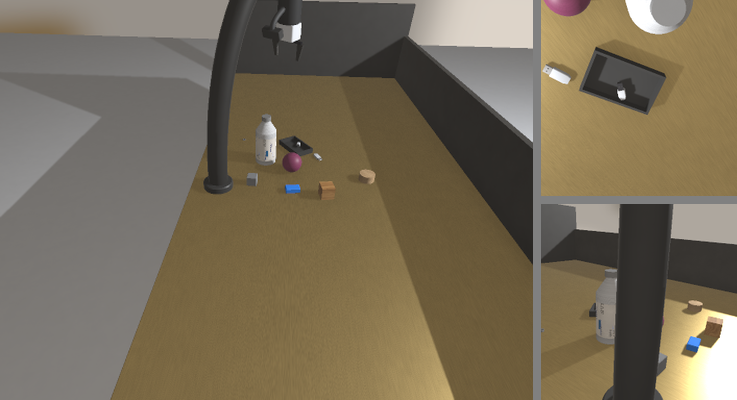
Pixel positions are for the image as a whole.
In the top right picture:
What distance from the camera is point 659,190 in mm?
550

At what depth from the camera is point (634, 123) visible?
47.9cm

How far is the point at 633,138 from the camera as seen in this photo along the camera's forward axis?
493 mm

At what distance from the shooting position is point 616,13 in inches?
15.52

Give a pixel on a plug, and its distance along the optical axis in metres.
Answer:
[621,91], 0.436 metres

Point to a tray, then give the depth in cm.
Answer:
(631, 77), 43.8 cm

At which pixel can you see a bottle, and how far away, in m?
(662, 3), 0.236 m
